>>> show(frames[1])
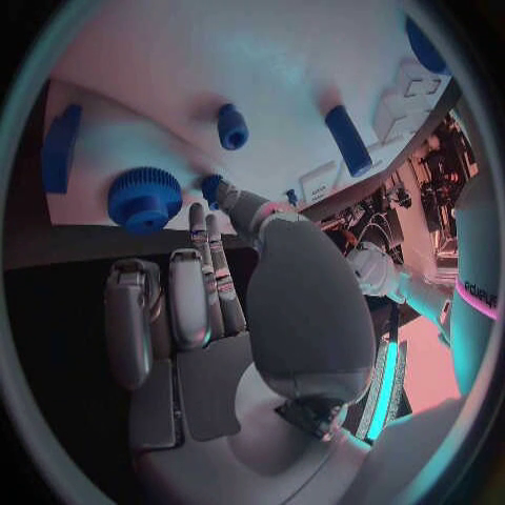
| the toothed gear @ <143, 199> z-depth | 0.084 m |
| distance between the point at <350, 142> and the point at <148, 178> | 0.133 m |
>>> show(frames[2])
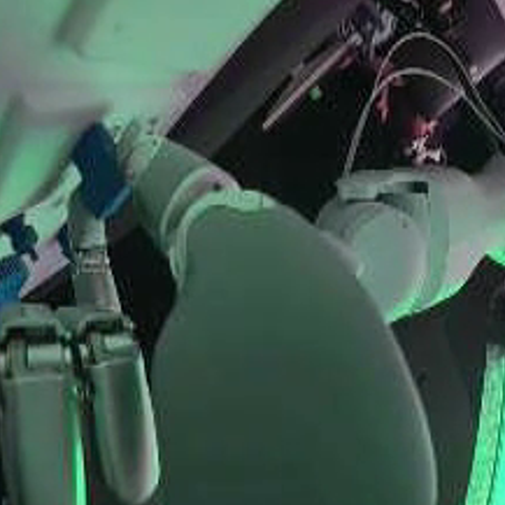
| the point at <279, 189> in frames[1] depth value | 0.180 m |
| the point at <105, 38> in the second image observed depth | 0.077 m |
